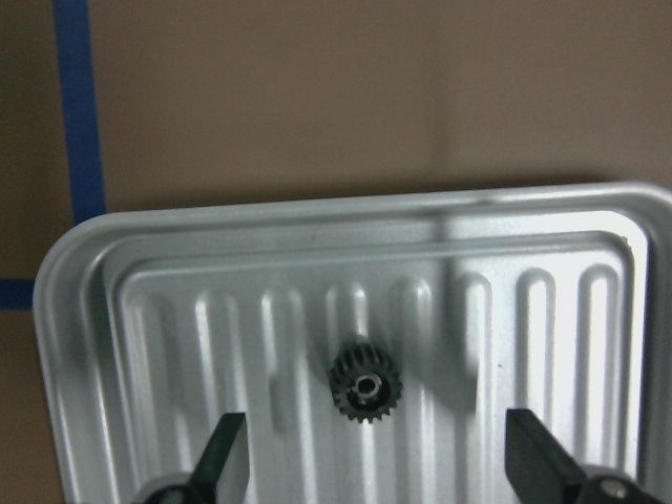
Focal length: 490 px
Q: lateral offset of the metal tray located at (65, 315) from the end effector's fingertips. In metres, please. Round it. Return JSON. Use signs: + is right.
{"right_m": -0.10}
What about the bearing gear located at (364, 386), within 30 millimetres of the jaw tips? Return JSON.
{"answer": true}
